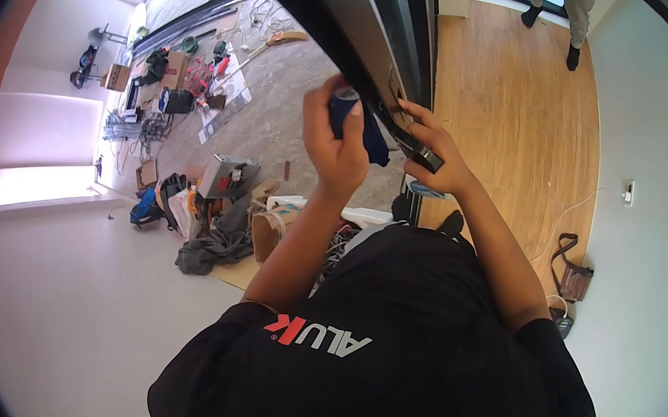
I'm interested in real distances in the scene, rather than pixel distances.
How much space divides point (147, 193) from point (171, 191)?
72.1cm

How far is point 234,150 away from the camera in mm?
1949

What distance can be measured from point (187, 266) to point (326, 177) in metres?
1.439

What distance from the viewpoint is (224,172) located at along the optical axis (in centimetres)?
156.7

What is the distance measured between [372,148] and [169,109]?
7.972 feet

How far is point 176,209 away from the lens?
1.761 metres

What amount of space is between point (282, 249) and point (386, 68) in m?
0.270

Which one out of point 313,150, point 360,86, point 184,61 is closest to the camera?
point 360,86

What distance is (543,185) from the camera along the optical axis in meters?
1.054

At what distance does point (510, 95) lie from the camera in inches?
42.50

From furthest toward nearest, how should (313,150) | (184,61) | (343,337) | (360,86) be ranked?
(184,61), (313,150), (360,86), (343,337)

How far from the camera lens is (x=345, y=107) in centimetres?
24.3

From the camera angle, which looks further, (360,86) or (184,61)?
(184,61)

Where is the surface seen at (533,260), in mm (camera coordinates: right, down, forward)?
(1120, 290, 1098)

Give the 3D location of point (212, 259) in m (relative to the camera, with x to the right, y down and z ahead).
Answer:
(-0.815, 0.337, 1.552)

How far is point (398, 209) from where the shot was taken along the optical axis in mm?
1362

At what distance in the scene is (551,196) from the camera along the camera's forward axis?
1042 mm

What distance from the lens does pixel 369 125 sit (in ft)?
0.871

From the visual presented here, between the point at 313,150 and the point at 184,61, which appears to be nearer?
the point at 313,150

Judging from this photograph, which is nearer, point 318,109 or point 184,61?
point 318,109

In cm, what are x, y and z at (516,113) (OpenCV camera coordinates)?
(100.1, -53.1, 107.9)

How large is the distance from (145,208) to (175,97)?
109.0 centimetres

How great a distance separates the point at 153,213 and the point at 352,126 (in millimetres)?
2479
